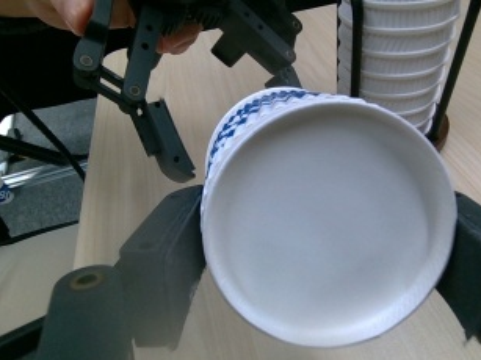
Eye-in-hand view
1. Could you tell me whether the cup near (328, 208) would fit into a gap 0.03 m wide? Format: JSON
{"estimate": false}
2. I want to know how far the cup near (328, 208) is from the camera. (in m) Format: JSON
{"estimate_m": 0.077}
